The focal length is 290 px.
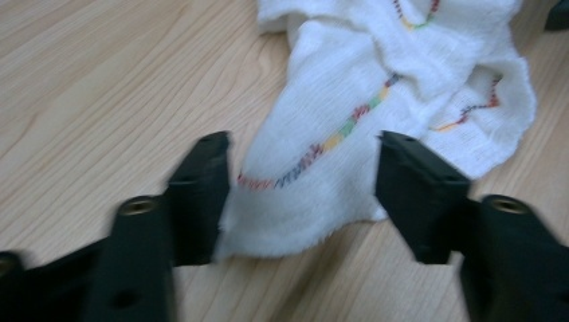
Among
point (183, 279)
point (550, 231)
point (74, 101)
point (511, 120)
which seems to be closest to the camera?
point (550, 231)

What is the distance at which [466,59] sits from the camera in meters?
0.15

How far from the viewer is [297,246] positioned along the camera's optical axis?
11.8cm

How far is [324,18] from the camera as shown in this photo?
0.15 meters

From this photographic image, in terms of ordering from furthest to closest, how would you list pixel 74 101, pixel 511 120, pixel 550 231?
pixel 74 101, pixel 511 120, pixel 550 231

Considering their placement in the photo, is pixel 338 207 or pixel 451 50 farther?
pixel 451 50

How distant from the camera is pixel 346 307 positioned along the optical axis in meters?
0.11

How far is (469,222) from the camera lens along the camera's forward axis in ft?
0.24

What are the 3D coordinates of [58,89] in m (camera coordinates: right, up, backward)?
(-0.127, 0.041, -0.162)

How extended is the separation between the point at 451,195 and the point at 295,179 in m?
0.06

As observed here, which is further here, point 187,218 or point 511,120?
point 511,120

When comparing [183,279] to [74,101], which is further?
[74,101]

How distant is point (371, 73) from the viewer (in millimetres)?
136

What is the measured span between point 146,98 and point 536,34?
24.0 cm

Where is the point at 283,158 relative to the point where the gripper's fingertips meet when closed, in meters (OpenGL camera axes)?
(-0.005, -0.004, -0.012)

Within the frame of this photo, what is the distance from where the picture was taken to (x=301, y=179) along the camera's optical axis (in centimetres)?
12.1

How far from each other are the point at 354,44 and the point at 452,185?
3.40 inches

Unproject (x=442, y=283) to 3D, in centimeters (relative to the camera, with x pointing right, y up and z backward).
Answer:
(6.2, -4.9, -11.5)

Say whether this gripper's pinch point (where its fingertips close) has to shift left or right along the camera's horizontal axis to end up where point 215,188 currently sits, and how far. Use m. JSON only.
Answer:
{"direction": "left", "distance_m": 0.024}

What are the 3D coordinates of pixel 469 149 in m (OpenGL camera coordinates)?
(0.088, 0.006, -0.139)

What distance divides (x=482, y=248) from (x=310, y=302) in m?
0.07

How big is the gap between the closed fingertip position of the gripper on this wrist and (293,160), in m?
0.01

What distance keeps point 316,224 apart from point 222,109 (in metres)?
0.08

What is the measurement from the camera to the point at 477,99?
0.484 feet

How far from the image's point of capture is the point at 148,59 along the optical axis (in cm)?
17.3

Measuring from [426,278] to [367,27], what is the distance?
11.6cm

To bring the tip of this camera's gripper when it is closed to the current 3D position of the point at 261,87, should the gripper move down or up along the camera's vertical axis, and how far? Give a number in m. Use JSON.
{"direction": "up", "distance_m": 0.036}
